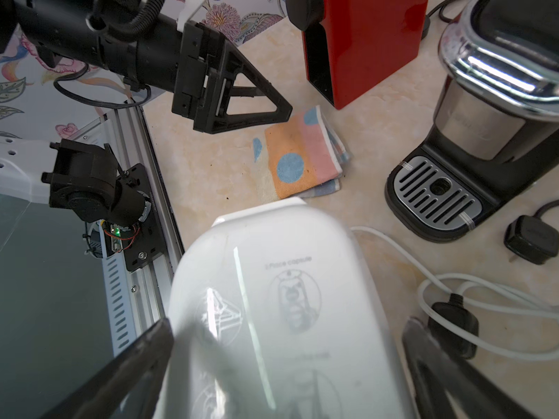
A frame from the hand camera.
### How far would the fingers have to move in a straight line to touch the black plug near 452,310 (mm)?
242

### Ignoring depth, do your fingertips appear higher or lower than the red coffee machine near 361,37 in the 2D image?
lower

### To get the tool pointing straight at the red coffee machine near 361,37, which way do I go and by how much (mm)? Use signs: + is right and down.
(+106, -135)

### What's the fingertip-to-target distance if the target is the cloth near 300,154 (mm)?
292

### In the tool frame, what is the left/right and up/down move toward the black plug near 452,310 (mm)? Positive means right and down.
(+175, +122)

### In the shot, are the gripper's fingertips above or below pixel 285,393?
above

